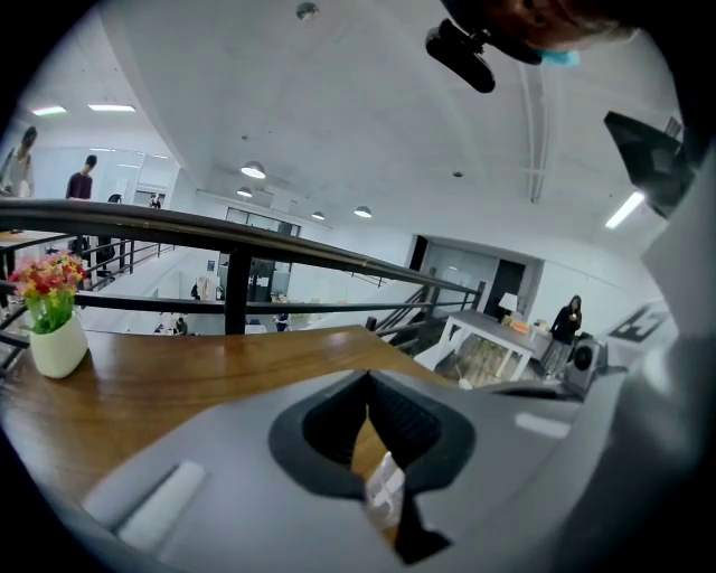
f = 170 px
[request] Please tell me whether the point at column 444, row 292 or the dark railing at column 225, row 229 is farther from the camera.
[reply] the point at column 444, row 292
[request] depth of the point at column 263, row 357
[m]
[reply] 0.35 meters
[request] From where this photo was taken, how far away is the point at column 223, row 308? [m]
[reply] 0.38 meters
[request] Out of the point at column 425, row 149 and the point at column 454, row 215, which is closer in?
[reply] the point at column 425, row 149
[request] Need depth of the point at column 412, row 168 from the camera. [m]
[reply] 3.38 meters
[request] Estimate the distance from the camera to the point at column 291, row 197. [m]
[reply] 5.60 meters
